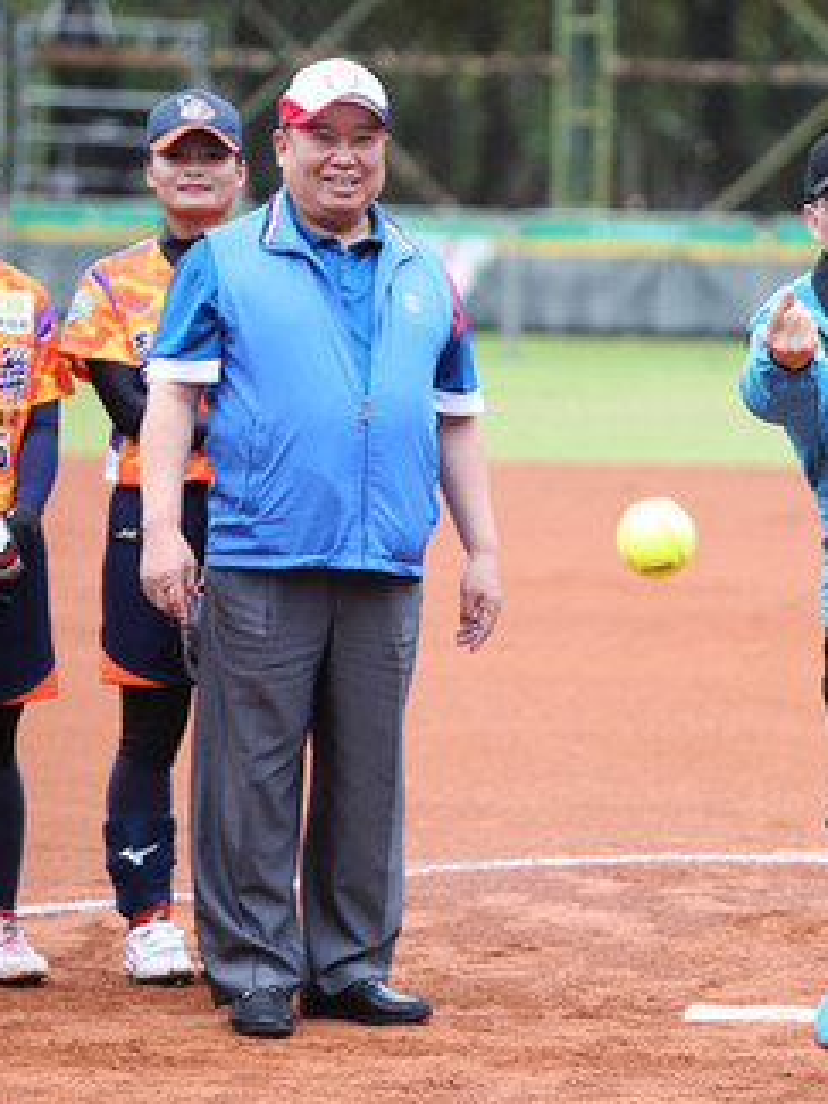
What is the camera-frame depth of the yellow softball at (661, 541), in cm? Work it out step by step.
Edges: (615, 537), (696, 537)
Actual size parallel to the image plane ≈ 26.3 cm
Size in the image = 696 − 615 = 81 px
Focal length ≈ 5210 px
Depth = focal length × actual size ÷ size in the image = 5210 × 26.3 ÷ 81 = 1691.6 cm
